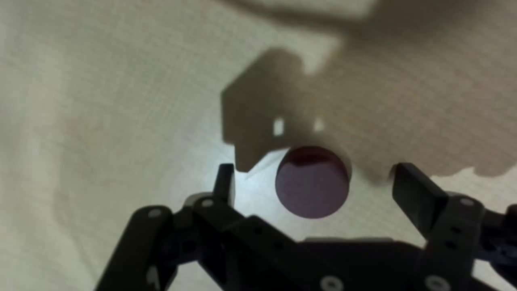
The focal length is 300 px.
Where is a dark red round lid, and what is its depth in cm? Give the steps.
Position in the image: (313, 180)
Endpoints: (275, 182), (349, 182)
Span in the image = 349 - 275 = 74 px
True span ≈ 4.0 cm
Distance = focal length · true span / span in the image = 300 · 4.0 / 74 = 16.2 cm
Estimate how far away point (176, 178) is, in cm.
18.5
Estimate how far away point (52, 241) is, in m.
0.218
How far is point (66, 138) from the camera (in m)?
0.188
